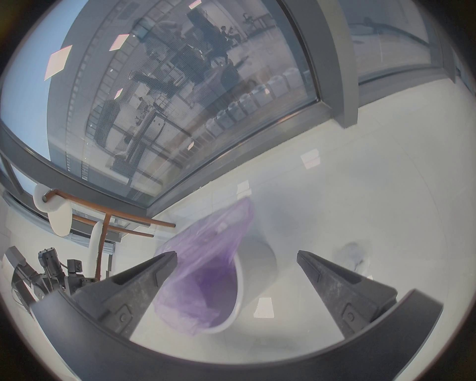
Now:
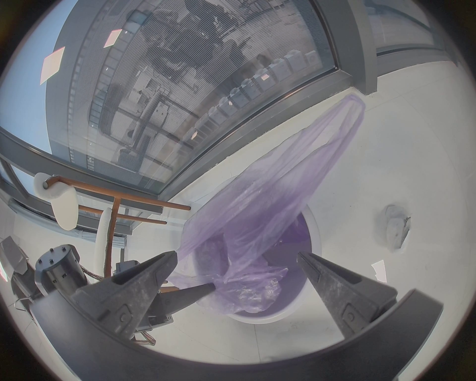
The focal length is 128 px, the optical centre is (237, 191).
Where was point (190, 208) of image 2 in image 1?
[174, 226]
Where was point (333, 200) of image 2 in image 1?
[299, 234]
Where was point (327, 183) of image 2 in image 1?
[294, 218]
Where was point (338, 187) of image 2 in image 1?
[304, 222]
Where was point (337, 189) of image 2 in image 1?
[303, 224]
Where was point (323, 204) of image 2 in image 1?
[289, 237]
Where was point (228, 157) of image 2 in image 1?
[211, 181]
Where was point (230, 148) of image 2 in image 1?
[213, 173]
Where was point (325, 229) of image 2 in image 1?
[289, 260]
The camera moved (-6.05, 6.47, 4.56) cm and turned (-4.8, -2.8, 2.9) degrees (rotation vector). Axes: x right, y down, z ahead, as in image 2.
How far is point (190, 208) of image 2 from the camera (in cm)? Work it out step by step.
Match in image 1: (174, 226)
Lens distortion: too large to triangulate
Estimated depth ≈ 72.0 cm
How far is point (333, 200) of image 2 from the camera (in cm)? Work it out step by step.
Match in image 1: (299, 234)
Lens distortion: too large to triangulate
Estimated depth ≈ 30.5 cm
